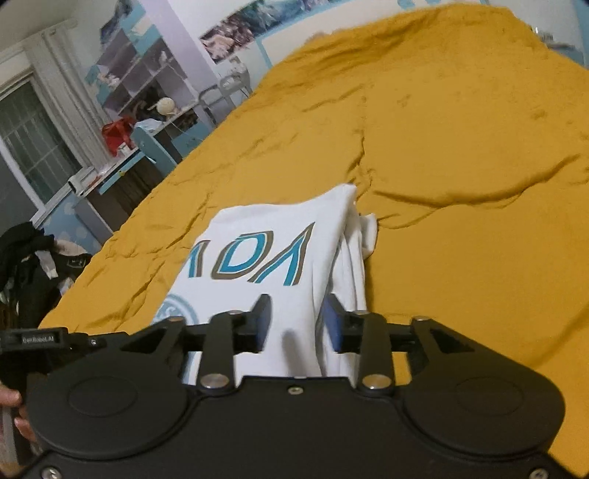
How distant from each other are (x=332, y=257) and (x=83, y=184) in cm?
241.0

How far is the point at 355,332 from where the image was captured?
9.0 cm

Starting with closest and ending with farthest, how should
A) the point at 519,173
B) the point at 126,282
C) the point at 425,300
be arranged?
the point at 425,300, the point at 519,173, the point at 126,282

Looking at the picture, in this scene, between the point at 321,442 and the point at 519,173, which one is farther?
the point at 519,173

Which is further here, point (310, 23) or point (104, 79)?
point (104, 79)

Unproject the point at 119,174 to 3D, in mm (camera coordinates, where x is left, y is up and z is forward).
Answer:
(1383, 499, 1731)

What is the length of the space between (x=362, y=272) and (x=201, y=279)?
0.181m

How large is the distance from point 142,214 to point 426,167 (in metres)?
0.733

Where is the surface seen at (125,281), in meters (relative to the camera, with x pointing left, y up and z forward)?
(0.337, -0.082, 0.450)

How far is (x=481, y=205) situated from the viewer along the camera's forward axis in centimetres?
22.8

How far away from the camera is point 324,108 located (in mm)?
737

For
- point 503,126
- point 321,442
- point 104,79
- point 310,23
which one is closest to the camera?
point 321,442

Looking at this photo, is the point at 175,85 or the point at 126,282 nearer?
the point at 126,282

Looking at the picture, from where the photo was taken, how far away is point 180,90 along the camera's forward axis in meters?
1.788

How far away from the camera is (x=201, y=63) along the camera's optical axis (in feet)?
5.553

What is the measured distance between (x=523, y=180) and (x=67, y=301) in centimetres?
89.8

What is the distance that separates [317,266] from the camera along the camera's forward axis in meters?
0.221

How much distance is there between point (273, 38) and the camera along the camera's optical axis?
4.883ft

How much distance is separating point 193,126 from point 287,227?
1841mm

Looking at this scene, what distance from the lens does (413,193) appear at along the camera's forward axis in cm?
28.3

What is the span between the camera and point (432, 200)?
0.870ft

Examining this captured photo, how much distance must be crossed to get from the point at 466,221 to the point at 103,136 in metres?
2.778

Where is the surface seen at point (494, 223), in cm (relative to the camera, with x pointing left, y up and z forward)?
(-17.8, 1.5, 20.2)
